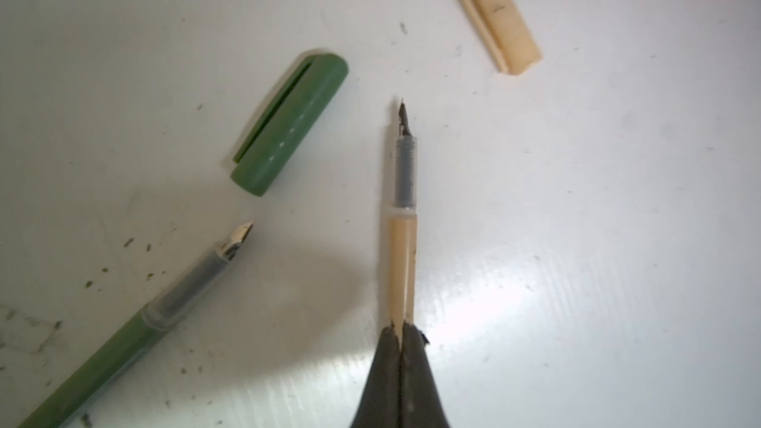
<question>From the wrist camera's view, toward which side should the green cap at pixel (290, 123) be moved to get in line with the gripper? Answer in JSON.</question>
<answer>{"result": "right"}</answer>
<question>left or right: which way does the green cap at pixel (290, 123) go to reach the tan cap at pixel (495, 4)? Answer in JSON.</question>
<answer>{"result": "right"}</answer>
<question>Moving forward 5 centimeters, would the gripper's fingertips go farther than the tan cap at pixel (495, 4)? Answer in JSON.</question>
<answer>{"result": false}</answer>
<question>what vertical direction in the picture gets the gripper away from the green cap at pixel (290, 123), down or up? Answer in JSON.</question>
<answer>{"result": "down"}</answer>
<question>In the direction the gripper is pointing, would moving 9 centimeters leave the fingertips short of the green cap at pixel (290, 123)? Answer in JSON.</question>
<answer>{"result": false}</answer>
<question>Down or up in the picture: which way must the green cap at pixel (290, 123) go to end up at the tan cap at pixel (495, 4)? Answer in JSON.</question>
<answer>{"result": "up"}</answer>
